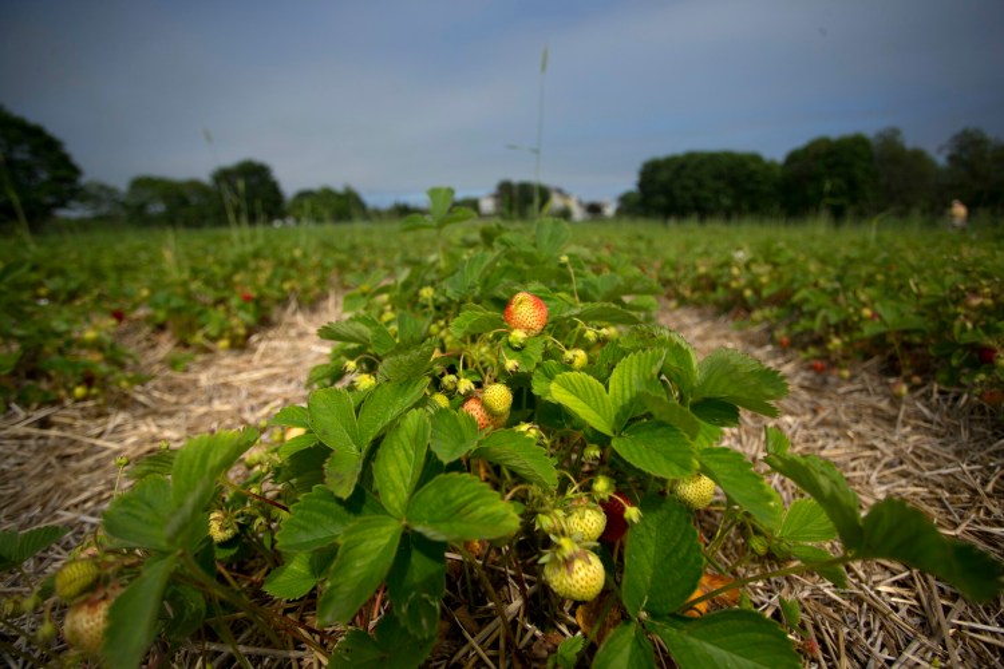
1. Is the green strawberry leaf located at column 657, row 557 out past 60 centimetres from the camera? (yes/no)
no
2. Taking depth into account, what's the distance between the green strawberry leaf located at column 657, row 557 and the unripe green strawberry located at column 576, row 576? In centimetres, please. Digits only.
4.7
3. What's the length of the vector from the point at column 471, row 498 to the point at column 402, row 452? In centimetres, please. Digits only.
4.5
